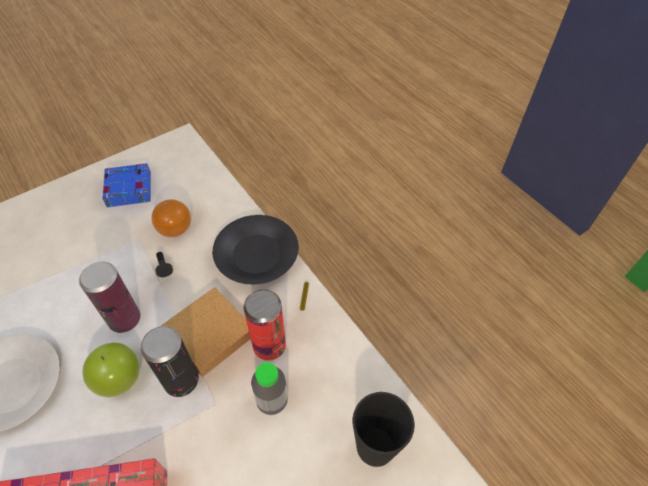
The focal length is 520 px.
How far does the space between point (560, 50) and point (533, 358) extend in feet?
2.93

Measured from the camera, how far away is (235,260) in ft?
3.04

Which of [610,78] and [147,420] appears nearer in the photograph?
[147,420]

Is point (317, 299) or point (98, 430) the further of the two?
point (317, 299)

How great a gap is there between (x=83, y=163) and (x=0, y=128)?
423mm

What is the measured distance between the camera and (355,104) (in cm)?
218.0

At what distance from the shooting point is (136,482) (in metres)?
0.65

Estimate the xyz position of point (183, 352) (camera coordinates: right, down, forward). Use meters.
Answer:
(-0.190, 0.148, 0.706)

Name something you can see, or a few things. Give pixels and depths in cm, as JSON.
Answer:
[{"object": "bottle", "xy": [270, 389], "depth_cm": 70.7}, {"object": "box", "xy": [126, 185], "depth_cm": 100.0}]

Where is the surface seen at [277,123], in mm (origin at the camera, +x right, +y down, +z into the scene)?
(-187, -481, 2105)

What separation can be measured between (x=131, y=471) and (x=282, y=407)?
0.706 ft

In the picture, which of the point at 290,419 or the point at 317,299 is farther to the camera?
the point at 317,299

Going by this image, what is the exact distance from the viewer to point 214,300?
0.85 m

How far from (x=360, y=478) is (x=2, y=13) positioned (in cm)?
285.4

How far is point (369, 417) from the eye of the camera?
0.72 metres

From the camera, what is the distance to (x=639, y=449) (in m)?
1.36

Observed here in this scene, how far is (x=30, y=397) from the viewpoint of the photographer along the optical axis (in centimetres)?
77.6

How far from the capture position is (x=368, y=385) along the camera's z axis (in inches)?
31.41
